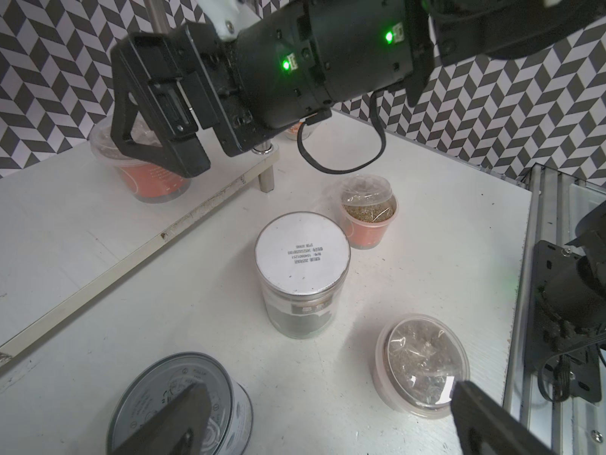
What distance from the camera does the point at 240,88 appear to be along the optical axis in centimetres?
17.4

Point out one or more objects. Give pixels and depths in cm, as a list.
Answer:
- silver tin can (200,370): 17.7 cm
- white-lidded jar (302,252): 21.8 cm

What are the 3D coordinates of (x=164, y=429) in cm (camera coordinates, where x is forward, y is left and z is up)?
(6.8, 3.7, -5.1)

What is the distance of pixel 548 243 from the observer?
13.61 inches

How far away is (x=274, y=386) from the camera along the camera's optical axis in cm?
24.0

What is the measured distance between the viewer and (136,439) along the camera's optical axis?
0.065m

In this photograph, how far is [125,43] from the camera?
0.465ft

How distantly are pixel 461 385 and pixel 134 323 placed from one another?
30.6 centimetres

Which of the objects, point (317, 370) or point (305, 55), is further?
point (317, 370)

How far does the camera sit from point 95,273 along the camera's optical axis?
237 millimetres

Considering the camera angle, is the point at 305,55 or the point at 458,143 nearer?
the point at 305,55

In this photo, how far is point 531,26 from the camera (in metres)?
0.111

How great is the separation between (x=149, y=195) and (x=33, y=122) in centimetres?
29.6

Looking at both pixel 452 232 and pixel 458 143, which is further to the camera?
pixel 458 143

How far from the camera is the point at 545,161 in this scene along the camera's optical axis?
465 millimetres

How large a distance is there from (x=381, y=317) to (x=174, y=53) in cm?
28.2

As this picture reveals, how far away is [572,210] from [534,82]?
0.209 m

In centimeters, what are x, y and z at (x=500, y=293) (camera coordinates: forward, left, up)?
(30.7, -25.2, -7.8)
